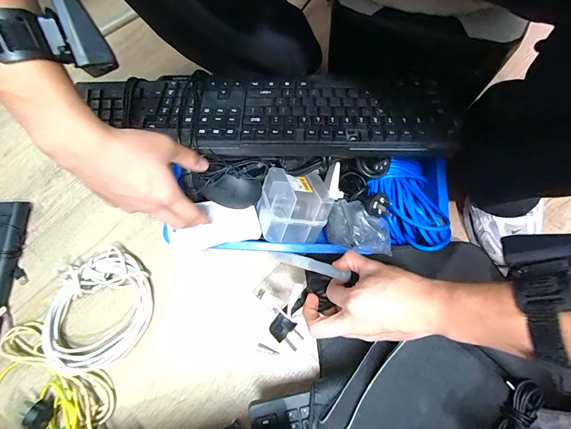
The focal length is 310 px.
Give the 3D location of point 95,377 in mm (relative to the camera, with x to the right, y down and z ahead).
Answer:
(-300, 257, 485)

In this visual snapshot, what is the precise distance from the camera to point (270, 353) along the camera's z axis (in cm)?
49.4

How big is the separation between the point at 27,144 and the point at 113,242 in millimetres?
296

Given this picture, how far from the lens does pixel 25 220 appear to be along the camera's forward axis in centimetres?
57.0

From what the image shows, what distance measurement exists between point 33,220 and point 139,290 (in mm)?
263

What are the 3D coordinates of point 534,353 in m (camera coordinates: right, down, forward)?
(0.189, 0.106, 0.234)

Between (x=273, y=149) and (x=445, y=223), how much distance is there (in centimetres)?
25.3

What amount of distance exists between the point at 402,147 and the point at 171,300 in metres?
0.435

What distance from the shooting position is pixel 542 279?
0.774 feet

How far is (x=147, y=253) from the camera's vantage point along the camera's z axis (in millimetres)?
549

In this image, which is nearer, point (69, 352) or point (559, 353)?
point (559, 353)

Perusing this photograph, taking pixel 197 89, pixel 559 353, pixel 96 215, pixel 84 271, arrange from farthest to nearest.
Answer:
pixel 96 215, pixel 84 271, pixel 197 89, pixel 559 353

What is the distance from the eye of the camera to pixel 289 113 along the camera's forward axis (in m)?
0.425

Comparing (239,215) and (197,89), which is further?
(239,215)

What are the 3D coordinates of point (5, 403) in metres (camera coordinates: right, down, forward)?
(-0.442, 0.299, 0.485)

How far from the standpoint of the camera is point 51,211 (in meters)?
0.584

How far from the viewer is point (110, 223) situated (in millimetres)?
571

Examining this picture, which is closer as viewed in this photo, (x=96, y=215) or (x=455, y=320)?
(x=455, y=320)

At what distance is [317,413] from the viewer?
1.310ft

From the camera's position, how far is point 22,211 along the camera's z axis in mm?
567

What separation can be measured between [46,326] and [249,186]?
15.49 inches

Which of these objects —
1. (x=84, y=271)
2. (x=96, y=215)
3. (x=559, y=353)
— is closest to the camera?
(x=559, y=353)

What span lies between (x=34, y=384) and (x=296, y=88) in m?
0.625
